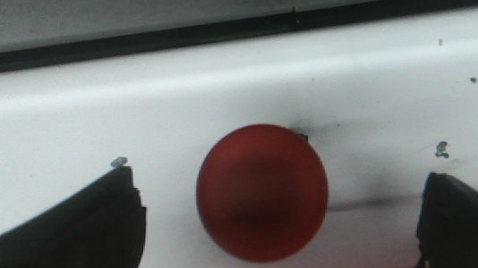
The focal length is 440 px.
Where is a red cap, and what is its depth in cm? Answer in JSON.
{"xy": [263, 191], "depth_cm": 12.7}
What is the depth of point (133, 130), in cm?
20.7
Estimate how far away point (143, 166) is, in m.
0.204
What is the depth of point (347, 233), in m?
0.191
